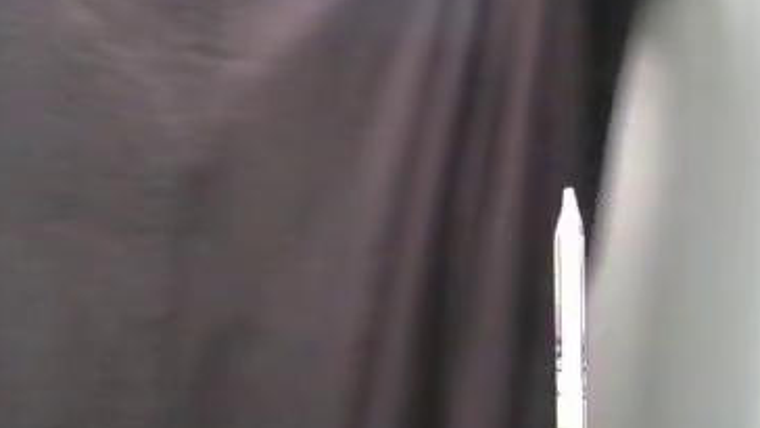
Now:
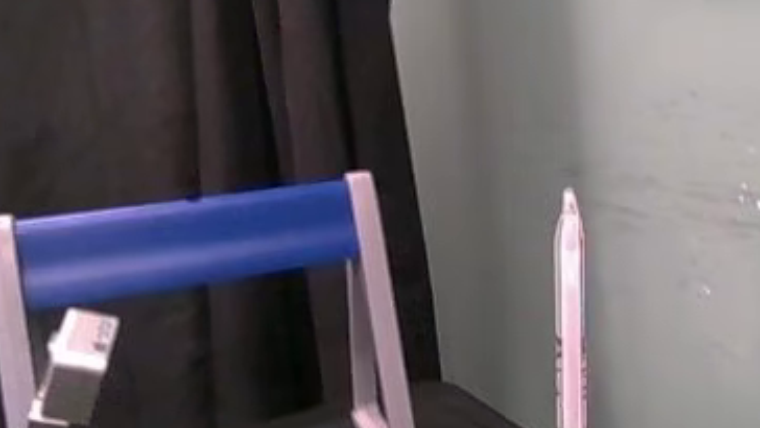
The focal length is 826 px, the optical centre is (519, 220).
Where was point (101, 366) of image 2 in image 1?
out of view
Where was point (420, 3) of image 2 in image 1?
[613, 293]
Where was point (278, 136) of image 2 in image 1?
[447, 412]
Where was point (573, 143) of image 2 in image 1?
out of view
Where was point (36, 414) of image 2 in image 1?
out of view
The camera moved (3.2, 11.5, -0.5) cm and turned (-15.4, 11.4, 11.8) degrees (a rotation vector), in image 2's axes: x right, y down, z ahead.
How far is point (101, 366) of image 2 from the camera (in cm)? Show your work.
In image 1: out of view, so can't triangulate
Depth by eye ≈ 38.9 cm
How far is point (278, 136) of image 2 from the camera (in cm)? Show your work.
In image 1: (447, 412)
Lens distortion: small
Without the rotation = (447, 412) rotated by (15.4, -11.4, -11.8) degrees = (300, 218)
Parallax in y = 218 − 136 = 82 px
Pixels from centre = 218 − 220 = -2 px
Depth = (focal length × move down − pixels from centre × move ahead) / parallax = (826 × 11.5 − (-2) × (-0.5)) / 82 = (9499 − 1) / 82 = 9498 / 82 = 115.8 cm
